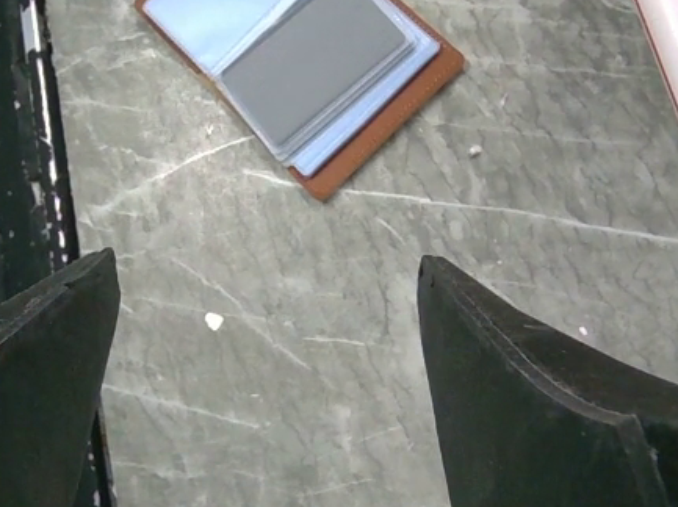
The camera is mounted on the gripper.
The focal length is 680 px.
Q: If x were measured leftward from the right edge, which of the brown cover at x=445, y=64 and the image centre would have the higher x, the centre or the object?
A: the centre
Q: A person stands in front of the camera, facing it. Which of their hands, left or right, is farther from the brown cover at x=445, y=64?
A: right
